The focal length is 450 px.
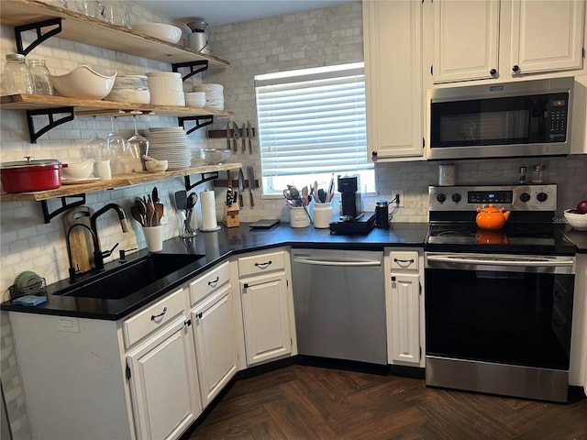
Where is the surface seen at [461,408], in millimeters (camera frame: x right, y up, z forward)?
(962, -1077, 2572)

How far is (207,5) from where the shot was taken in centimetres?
303

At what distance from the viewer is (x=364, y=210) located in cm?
342

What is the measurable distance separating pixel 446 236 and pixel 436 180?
58cm

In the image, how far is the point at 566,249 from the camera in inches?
94.6

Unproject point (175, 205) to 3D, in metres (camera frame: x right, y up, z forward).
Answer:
(-0.86, 0.10, 3.30)

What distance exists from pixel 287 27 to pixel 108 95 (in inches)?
61.7

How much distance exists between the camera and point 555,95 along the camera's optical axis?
254 centimetres

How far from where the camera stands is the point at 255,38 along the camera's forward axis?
3.46 meters

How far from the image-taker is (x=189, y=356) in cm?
240

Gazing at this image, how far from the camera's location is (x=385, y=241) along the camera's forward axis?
2766 millimetres

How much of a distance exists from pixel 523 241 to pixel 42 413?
8.65 feet

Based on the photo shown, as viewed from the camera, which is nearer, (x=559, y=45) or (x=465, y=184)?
(x=559, y=45)

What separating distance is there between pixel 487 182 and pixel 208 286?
78.3 inches

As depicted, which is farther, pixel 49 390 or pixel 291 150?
pixel 291 150

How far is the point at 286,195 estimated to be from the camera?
3377 mm

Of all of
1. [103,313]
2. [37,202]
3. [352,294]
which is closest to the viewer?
[103,313]

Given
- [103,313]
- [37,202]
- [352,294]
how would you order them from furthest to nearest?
[352,294] > [37,202] > [103,313]

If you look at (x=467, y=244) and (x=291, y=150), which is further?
(x=291, y=150)

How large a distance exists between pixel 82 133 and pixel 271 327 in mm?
1652

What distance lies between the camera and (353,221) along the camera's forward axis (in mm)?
3004

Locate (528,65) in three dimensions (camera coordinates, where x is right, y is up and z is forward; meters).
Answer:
(1.37, 0.90, 2.62)

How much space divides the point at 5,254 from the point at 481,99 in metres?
2.66
